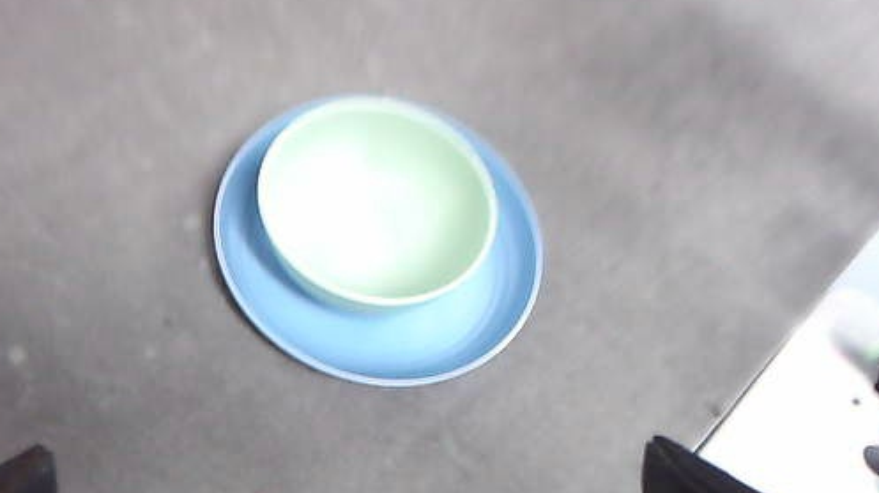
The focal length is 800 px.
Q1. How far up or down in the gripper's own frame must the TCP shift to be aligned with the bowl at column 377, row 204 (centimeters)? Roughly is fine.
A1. 7cm down

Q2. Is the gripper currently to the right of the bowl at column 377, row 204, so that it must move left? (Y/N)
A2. N

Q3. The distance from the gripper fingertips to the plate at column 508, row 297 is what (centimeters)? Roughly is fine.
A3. 38cm

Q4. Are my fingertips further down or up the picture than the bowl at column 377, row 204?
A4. down

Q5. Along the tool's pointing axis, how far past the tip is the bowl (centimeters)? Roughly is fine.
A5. 40cm

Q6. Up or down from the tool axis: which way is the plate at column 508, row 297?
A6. down

